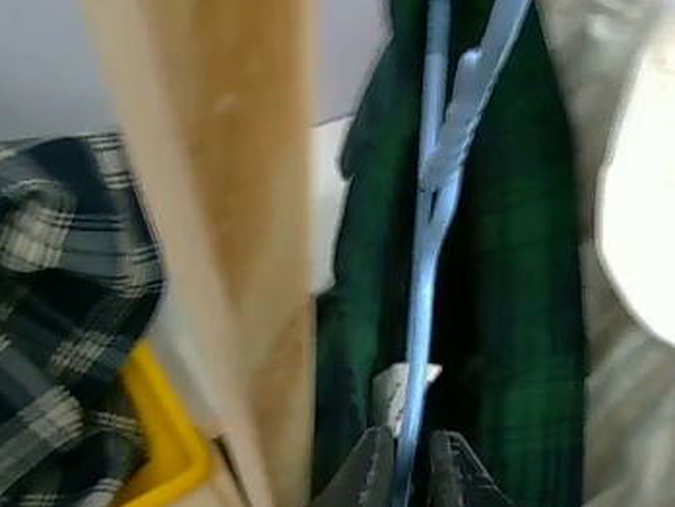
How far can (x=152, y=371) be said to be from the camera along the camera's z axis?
0.592m

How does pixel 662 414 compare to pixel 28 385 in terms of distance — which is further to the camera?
pixel 28 385

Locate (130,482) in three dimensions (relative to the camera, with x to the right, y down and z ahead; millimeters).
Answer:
(-155, 173, 573)

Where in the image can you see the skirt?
(534, 313)

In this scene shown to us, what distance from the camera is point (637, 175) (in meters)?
0.271

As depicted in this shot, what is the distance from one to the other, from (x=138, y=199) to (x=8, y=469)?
0.678ft

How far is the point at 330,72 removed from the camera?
0.748 m

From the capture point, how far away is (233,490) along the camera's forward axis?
0.568 m

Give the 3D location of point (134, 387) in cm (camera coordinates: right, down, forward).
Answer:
(-15.9, 10.7, 61.2)

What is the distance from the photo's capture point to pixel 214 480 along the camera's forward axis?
0.568 metres

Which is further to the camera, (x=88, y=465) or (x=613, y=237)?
(x=88, y=465)

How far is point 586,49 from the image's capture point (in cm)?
28.6

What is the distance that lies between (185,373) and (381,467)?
1.790 feet

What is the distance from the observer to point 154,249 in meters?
0.580

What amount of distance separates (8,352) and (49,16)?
237 mm

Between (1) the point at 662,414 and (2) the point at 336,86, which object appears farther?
(2) the point at 336,86

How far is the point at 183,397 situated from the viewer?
0.629 meters

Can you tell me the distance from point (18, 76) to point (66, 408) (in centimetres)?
24.6
